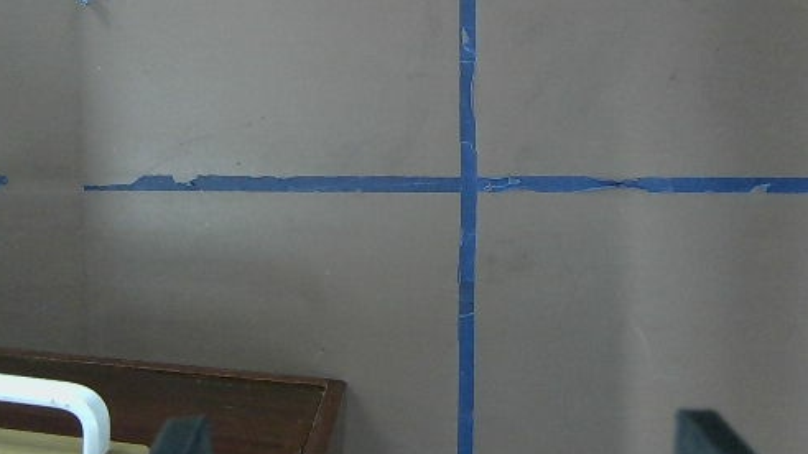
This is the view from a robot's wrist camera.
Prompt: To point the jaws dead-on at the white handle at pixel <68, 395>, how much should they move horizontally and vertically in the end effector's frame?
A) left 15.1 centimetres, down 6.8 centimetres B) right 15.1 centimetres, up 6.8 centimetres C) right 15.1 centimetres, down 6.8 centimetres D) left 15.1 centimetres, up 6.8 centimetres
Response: A)

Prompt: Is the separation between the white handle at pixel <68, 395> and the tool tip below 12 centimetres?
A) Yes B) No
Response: B)

